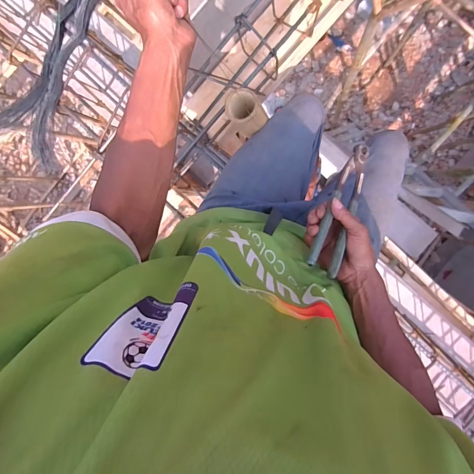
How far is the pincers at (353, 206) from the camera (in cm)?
46.3
